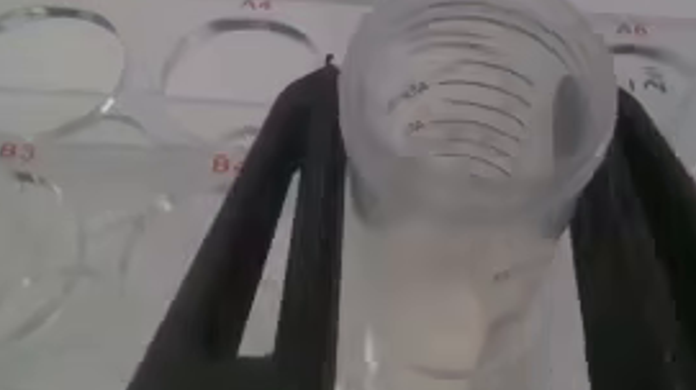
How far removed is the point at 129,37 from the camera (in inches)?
6.22

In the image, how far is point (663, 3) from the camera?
252 mm

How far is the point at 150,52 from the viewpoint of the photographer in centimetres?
15.8

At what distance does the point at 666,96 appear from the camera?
156 mm

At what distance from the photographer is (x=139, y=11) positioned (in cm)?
15.9

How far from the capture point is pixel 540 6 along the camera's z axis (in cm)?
11.1

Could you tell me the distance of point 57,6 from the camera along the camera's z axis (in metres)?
0.159

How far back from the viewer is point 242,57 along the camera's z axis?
22.3 centimetres
